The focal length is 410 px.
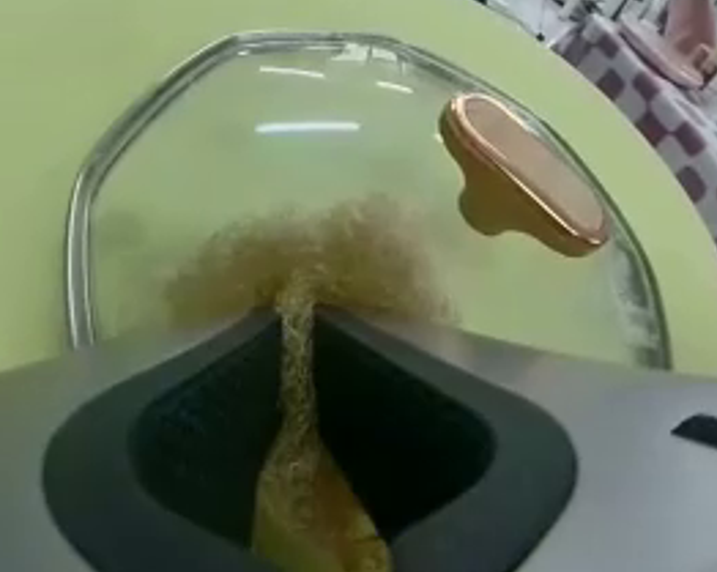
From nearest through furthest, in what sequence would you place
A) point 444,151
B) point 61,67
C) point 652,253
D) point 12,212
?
point 12,212
point 61,67
point 444,151
point 652,253

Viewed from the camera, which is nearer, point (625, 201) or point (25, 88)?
point (25, 88)

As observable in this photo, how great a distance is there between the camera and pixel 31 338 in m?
0.117

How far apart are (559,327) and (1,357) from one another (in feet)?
0.768

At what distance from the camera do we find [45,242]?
0.127 m

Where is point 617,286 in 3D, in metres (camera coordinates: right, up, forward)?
(0.154, -0.009, 0.246)

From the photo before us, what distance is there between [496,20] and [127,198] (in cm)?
40.7

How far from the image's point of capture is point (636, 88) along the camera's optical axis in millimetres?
731

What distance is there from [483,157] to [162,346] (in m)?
0.110

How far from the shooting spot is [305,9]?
24.3cm

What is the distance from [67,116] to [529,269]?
239mm

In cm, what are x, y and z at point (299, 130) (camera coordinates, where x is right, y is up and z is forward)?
(-2.9, 7.6, 19.5)

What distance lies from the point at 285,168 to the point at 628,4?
472.5cm

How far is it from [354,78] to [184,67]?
0.345 ft

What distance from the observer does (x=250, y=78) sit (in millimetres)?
193

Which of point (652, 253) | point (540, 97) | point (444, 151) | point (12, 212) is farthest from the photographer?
point (540, 97)

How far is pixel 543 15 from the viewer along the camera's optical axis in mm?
2694

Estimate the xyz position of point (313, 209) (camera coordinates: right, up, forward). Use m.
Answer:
(-0.019, 0.033, 0.181)

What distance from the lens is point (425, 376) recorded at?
85 millimetres

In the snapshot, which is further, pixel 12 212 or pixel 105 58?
pixel 105 58

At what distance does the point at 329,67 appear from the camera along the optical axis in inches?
8.81

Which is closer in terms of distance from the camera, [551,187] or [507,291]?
[551,187]

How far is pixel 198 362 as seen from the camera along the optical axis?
0.083 metres
